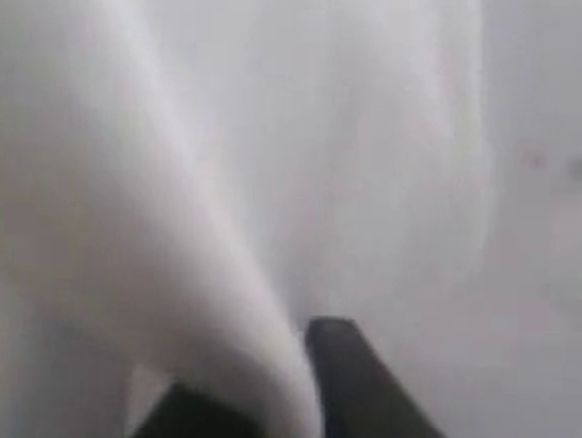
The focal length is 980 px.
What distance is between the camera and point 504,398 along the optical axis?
0.195m

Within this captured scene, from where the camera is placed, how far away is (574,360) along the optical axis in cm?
20.0

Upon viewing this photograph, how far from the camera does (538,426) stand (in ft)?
0.647

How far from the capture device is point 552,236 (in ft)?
0.653

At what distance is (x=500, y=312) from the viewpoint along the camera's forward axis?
0.640 feet

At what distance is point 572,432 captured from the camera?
0.200m
